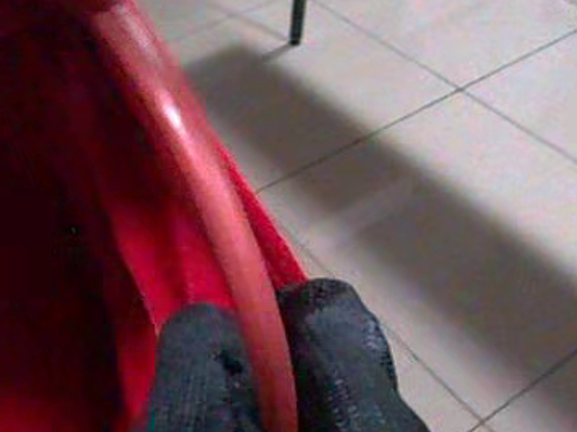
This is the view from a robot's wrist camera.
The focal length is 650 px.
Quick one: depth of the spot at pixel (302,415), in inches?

2.7 in

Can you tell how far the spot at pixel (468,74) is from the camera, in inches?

53.4 in

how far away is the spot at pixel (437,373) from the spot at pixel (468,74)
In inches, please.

26.6 in

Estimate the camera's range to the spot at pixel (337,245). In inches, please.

41.7 in

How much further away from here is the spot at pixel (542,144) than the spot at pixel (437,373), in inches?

12.0 in

